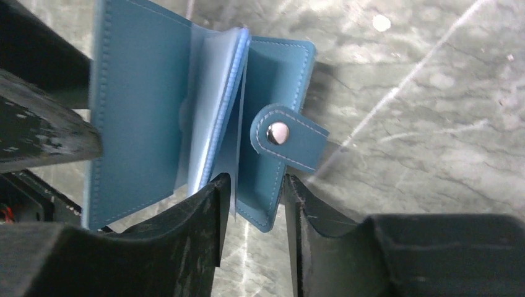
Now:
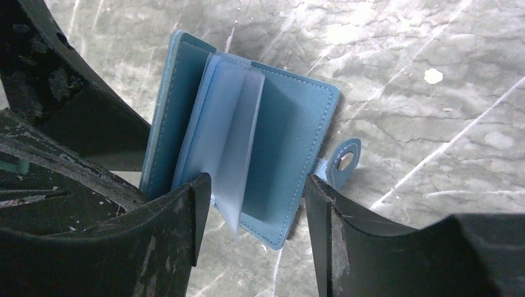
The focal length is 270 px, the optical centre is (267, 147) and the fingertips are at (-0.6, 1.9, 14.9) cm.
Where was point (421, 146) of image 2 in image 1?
[374, 92]
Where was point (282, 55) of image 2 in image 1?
[241, 14]
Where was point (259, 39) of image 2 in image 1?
[219, 0]
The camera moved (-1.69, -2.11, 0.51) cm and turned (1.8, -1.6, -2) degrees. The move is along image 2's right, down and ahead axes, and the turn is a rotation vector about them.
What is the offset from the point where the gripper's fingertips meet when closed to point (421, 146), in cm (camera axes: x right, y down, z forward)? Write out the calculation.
In image 1: (374, 92)
Lens distortion: small
Corrected for the turn = (374, 92) rotated by (-1.8, 1.6, 2) degrees = (384, 104)
Parallax in y = 104 − 146 = -42 px
Pixels from centre = 104 − 147 = -43 px
Depth = (focal length × move down − pixels from centre × move ahead) / parallax = (270 × (-2.11) − (-43) × 0.51) / (-42) = (-569.7 − (-21.93)) / (-42) = -547.77 / (-42) = 13.0 cm
Right of the camera = (x − centre x) × depth / focal length = (421 − 267) × 13.0 / 270 = 7.4 cm
Down from the camera = (y − centre y) × depth / focal length = (146 − 147) × 13.0 / 270 = 0.0 cm
From the fingertips = (right, down, depth) − fingertips = (7.4, 0.0, 13.0) − (-0.6, 1.9, 14.9) = (8.0, -1.9, -1.9) cm
Between the fingers? no
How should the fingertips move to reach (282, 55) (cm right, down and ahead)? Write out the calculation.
In image 1: (241, 14)
Lens distortion: small
Corrected for the turn = (241, 14) rotated by (-1.8, 1.6, 2) degrees = (253, 24)
Parallax in y = 24 − 55 = -31 px
Pixels from centre = 24 − 147 = -123 px
Depth = (focal length × move down − pixels from centre × move ahead) / parallax = (270 × (-2.11) − (-123) × 0.51) / (-31) = (-569.7 − (-62.73)) / (-31) = -506.97 / (-31) = 16.4 cm
Right of the camera = (x − centre x) × depth / focal length = (282 − 267) × 16.4 / 270 = 0.9 cm
Down from the camera = (y − centre y) × depth / focal length = (55 − 147) × 16.4 / 270 = -5.6 cm
From the fingertips = (right, down, depth) − fingertips = (0.9, -5.6, 16.4) − (-0.6, 1.9, 14.9) = (1.5, -7.5, 1.5) cm
Between the fingers? no
